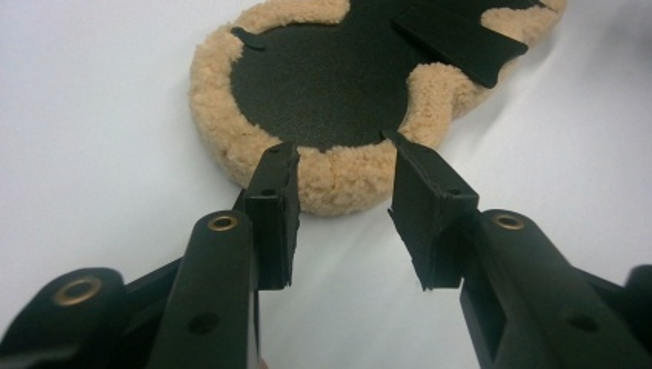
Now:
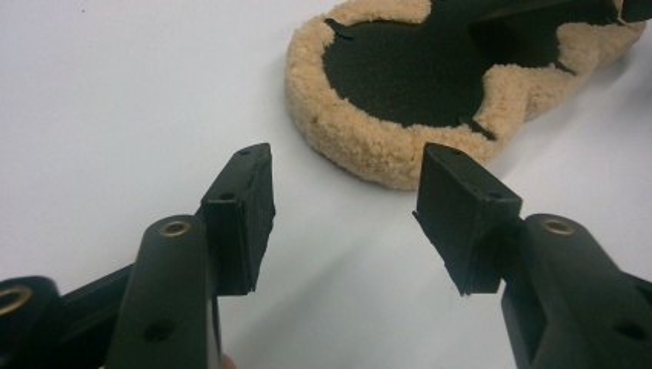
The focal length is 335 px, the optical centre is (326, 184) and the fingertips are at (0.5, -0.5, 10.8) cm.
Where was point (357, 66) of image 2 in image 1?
[270, 83]
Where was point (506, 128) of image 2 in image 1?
[431, 138]
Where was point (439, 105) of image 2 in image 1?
[361, 119]
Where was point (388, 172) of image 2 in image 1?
[310, 203]
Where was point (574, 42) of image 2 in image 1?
[498, 30]
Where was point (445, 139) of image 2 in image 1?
[366, 160]
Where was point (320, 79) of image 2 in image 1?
[227, 104]
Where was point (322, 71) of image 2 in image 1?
[229, 94]
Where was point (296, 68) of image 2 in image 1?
[198, 94]
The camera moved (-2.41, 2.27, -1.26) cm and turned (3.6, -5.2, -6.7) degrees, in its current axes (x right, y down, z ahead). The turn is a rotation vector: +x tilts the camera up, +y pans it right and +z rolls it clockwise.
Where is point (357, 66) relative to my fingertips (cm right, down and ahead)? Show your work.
Same point in image 1: (270, 83)
Lens distortion: small
Without the rotation = (270, 83) rotated by (-3.6, 5.2, 6.7) degrees = (312, 102)
Parallax in x = 312 − 357 = -45 px
Pixels from centre = 312 − 326 = -14 px
Depth = (focal length × move right − pixels from centre × move ahead) / parallax = (335 × (-2.41) − (-14) × (-1.26)) / (-45) = (-807.35 − 17.64) / (-45) = -824.99 / (-45) = 18.3 cm
Right of the camera = (x − centre x) × depth / focal length = (357 − 326) × 18.3 / 335 = 1.7 cm
Down from the camera = (y − centre y) × depth / focal length = (66 − 184) × 18.3 / 335 = -6.4 cm
From the fingertips = (right, down, depth) − fingertips = (1.7, -6.4, 18.3) − (0.5, -0.5, 10.8) = (1.2, -5.9, 7.5) cm
Between the fingers? no
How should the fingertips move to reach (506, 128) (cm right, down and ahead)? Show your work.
Same point in image 1: (431, 138)
Lens distortion: small
Without the rotation = (431, 138) rotated by (-3.6, 5.2, 6.7) degrees = (468, 173)
Parallax in y = 173 − 128 = 45 px
Pixels from centre = 173 − 184 = -11 px
Depth = (focal length × move down − pixels from centre × move ahead) / parallax = (335 × 2.27 − (-11) × (-1.26)) / 45 = (760.45 − 13.86) / 45 = 746.59 / 45 = 16.6 cm
Right of the camera = (x − centre x) × depth / focal length = (506 − 326) × 16.6 / 335 = 8.9 cm
Down from the camera = (y − centre y) × depth / focal length = (128 − 184) × 16.6 / 335 = -2.8 cm
From the fingertips = (right, down, depth) − fingertips = (8.9, -2.8, 16.6) − (0.5, -0.5, 10.8) = (8.4, -2.3, 5.8) cm
Between the fingers? no
